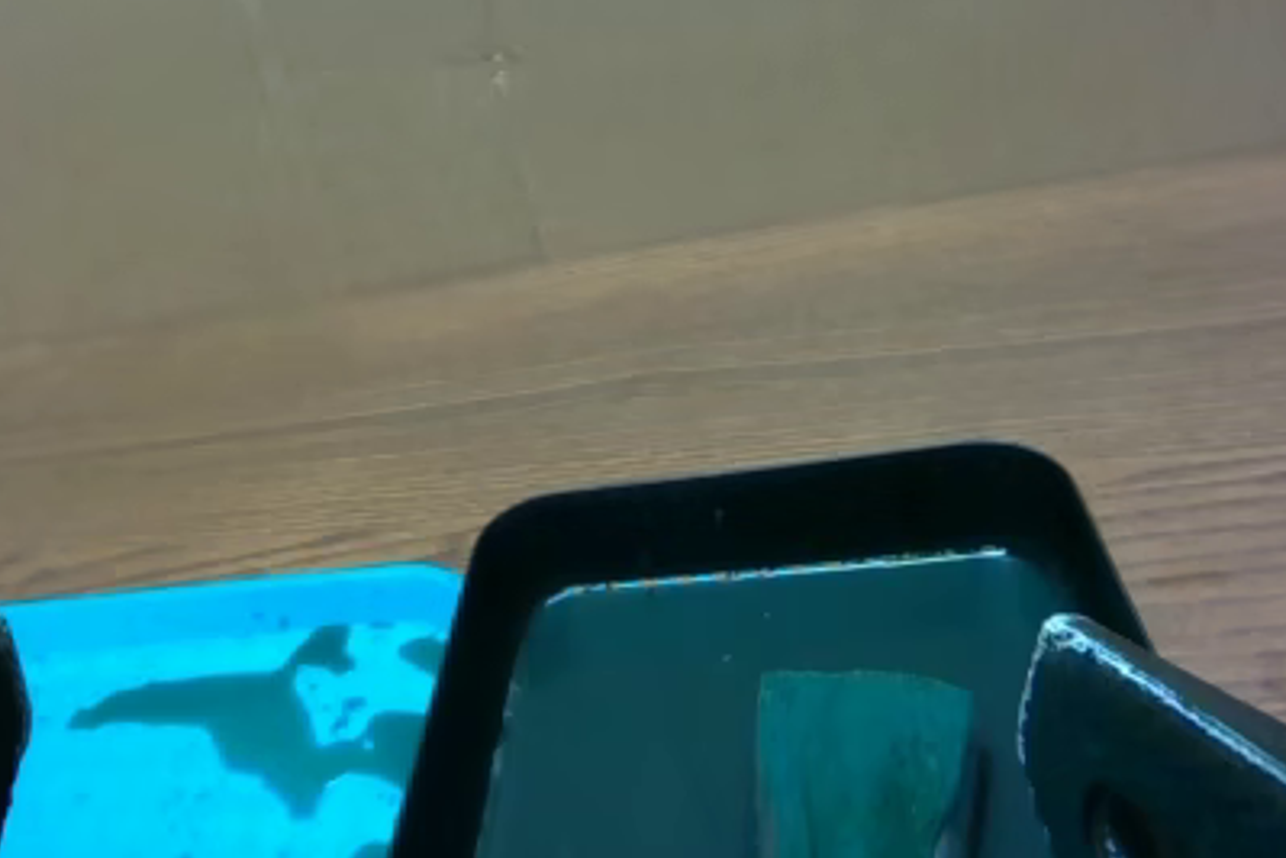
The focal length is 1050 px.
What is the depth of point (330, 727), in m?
0.34
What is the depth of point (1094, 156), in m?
0.58
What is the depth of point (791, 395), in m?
0.46
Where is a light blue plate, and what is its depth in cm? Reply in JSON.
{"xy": [230, 695], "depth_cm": 37.3}
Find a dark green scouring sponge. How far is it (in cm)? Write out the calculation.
Pixel: (868, 762)
Endpoints: (759, 770), (978, 770)
Span in the image = 978 - 759 = 219 px
True span ≈ 5.1 cm
Distance = focal length * true span / span in the image = 1050 * 5.1 / 219 = 24.5 cm
